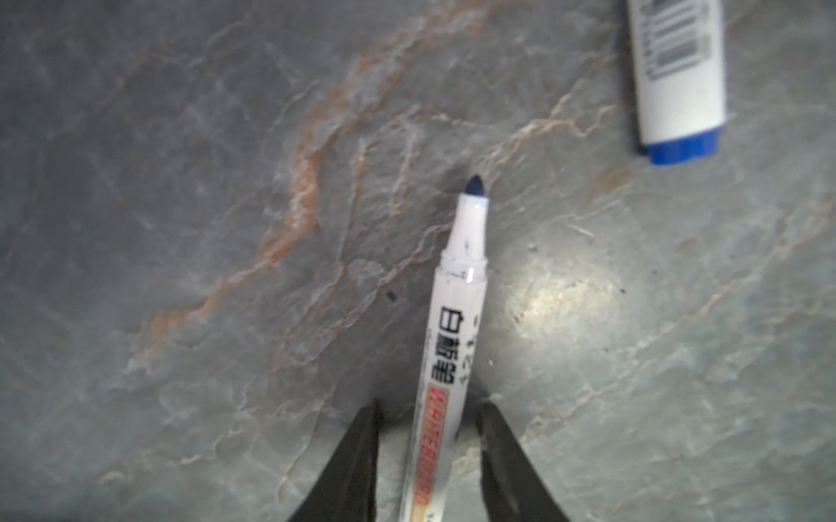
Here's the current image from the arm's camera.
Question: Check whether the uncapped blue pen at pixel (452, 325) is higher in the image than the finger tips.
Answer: Yes.

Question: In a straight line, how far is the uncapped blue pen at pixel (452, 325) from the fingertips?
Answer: About 4.0cm.

